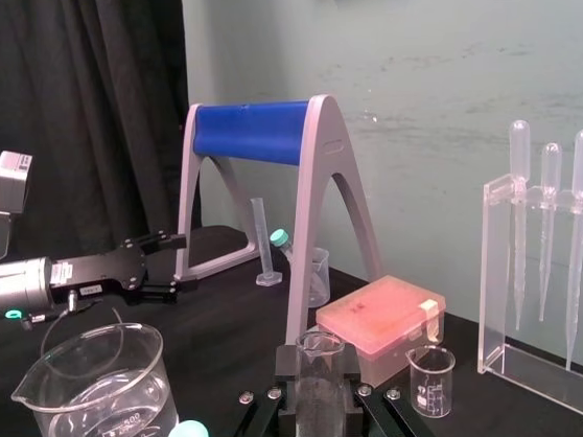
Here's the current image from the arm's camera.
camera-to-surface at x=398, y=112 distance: 79.5 cm.
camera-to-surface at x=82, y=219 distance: 119.1 cm.
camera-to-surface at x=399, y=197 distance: 85.5 cm.
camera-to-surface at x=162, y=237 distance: 50.5 cm.
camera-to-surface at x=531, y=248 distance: 61.4 cm.
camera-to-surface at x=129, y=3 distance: 90.0 cm.
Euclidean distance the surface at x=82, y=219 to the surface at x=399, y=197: 90.1 cm.
